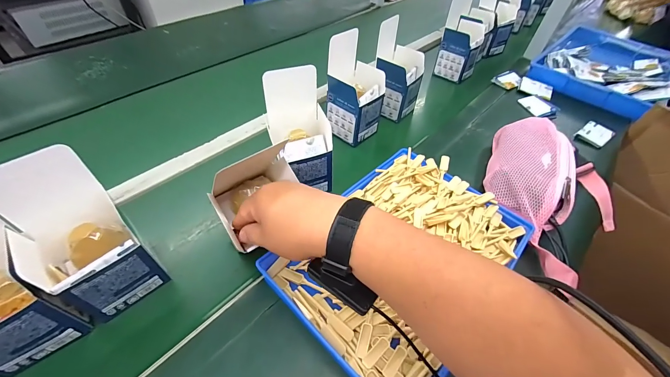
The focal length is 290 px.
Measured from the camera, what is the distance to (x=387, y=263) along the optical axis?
0.225 meters

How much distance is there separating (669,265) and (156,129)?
1226mm

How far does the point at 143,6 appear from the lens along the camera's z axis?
5.533 ft

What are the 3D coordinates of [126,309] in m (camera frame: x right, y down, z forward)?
(-0.257, 0.149, 0.358)

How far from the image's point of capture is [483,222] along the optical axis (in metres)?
0.411

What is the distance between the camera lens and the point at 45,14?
60.97 inches

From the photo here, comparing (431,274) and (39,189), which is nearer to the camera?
(431,274)

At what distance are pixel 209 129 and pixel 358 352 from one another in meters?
0.662

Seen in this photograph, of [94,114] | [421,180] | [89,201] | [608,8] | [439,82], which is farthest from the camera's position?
[608,8]

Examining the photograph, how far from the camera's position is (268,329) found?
13.42 inches

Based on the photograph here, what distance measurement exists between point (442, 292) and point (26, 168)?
0.386 meters

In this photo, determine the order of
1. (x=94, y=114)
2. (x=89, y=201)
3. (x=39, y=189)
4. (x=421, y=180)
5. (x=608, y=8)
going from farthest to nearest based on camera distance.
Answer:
(x=608, y=8) → (x=94, y=114) → (x=421, y=180) → (x=89, y=201) → (x=39, y=189)

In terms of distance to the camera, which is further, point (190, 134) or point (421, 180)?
point (190, 134)

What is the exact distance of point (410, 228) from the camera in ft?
0.796

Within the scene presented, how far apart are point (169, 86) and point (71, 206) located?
46.8 centimetres

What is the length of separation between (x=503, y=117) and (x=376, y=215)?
554 millimetres

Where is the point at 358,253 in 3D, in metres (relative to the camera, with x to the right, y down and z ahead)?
(0.019, 0.052, 0.232)

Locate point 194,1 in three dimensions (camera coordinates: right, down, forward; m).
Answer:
(-0.900, -1.195, 1.854)

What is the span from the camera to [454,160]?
0.559 m

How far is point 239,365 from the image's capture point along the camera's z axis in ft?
1.038

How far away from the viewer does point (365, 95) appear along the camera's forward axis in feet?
1.755

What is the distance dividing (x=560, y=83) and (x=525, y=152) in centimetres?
35.8
